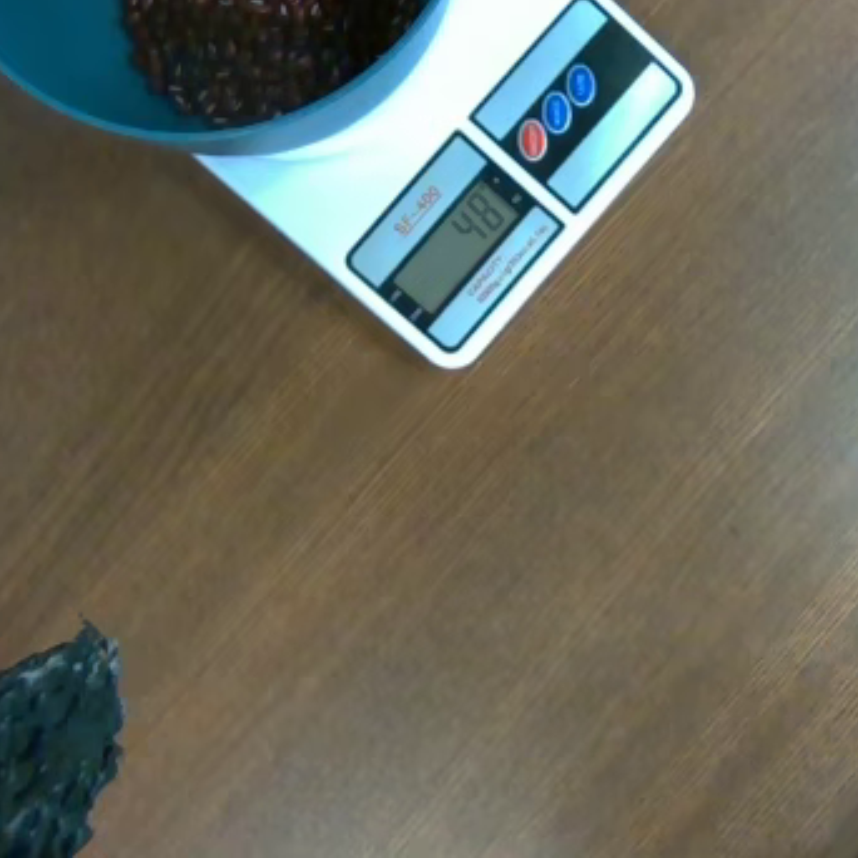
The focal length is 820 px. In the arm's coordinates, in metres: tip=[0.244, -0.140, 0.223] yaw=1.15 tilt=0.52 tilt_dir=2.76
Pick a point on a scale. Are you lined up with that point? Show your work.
Scale: pixel (440, 204)
Going straight down, the gripper lands at: (518, 531)
Offset right in the picture ≈ -0.032 m
Offset up in the picture ≈ 0.127 m
Picture right, in the arm's axes = (cos(yaw), sin(yaw)) = (cos(1.15), sin(1.15)) = (0.408, 0.913)
Picture up, in the arm's axes = (-sin(yaw), cos(yaw)) = (-0.913, 0.408)
Move = offset right × picture right + offset up × picture up = -0.032 × (0.408, 0.913) + 0.127 × (-0.913, 0.408) = (-0.129, 0.023) m
New position = tip + move = (0.244, -0.140) + (-0.129, 0.023) = (0.115, -0.117) m
Length of the move = √((-0.129)² + 0.023²) = 0.131 m
Lined up (within 0.02 m)? 0.131 ≥ 0.02, so no
